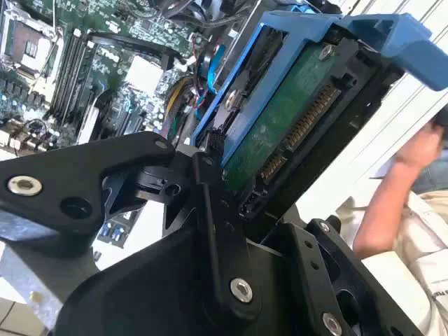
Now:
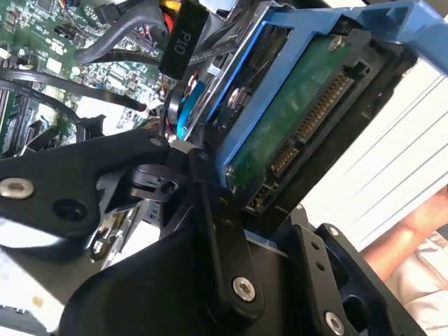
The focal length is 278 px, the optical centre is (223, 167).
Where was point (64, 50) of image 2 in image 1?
[119, 29]
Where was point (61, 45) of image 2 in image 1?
[116, 26]
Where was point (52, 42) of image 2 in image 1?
[110, 23]
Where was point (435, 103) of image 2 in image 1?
hidden
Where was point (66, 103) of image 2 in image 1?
[118, 70]
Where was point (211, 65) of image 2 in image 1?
[232, 30]
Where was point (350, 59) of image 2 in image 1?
moved
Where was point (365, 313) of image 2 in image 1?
on the gripper
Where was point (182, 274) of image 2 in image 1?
on the gripper
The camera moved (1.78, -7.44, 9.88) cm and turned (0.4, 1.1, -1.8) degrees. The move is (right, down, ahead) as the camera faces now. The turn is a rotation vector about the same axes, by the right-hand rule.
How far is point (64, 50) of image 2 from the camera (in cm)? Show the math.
Match in image 1: (119, 29)
Lens distortion: small
Without the rotation = (119, 29) rotated by (-0.4, -1.1, 1.8) degrees = (118, 27)
Disparity in x = 118 − 64 = 54 px
Pixels from centre = 118 − 223 = -105 px
Depth = (focal length × move right − pixels from centre × move ahead) / disparity = (278 × 1.78 − (-105) × 9.88) / 54 = (494.84 − (-1037.4)) / 54 = 1532.24 / 54 = 28.4 cm
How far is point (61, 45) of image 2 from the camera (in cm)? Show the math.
Match in image 1: (116, 26)
Lens distortion: small
Without the rotation = (116, 26) rotated by (-0.4, -1.1, 1.8) degrees = (115, 24)
Disparity in x = 115 − 61 = 54 px
Pixels from centre = 115 − 223 = -108 px
Depth = (focal length × move right − pixels from centre × move ahead) / disparity = (278 × 1.78 − (-108) × 9.88) / 54 = (494.84 − (-1067.04)) / 54 = 1561.88 / 54 = 28.9 cm
